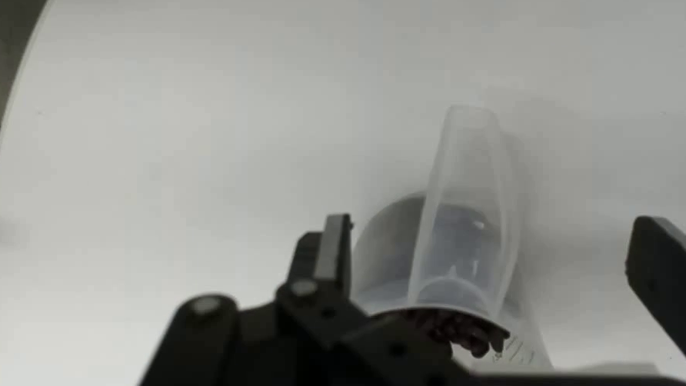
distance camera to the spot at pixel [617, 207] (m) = 0.236
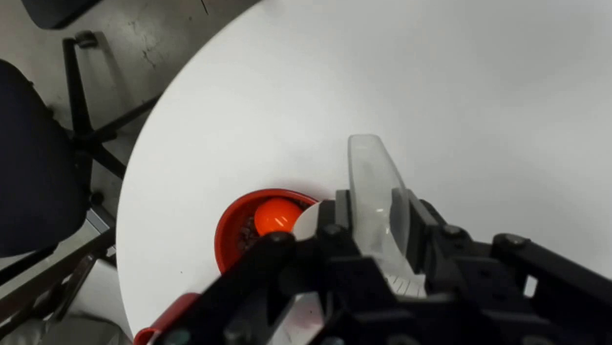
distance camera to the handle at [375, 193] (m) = 0.159
